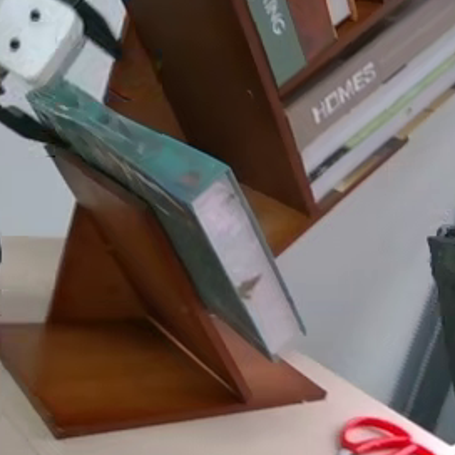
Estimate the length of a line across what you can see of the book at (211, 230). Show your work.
Physical size ≈ 22.7 cm
Edges: (94, 99), (302, 331)
Size in the image = sqrt((302 - 94)^2 + (331 - 99)^2) = 312 px
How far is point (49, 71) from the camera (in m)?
0.389
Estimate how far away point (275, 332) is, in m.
0.475
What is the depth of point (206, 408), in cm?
55.2
